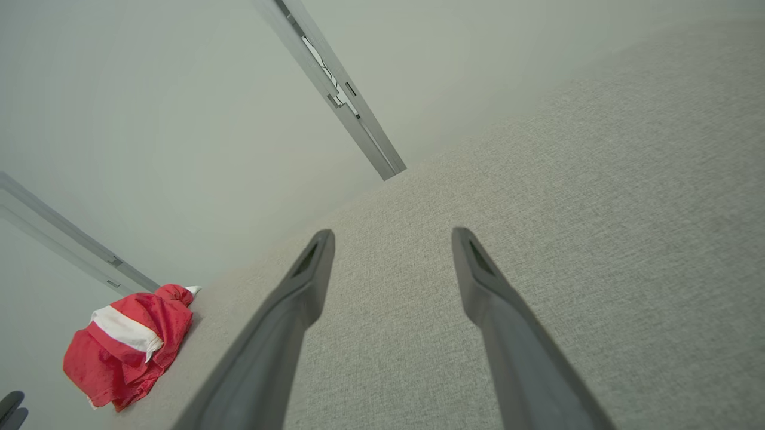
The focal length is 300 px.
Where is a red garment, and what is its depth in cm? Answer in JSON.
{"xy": [107, 368], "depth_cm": 40.4}
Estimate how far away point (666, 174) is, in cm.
20.7
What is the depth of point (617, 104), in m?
0.295
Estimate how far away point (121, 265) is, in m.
1.000
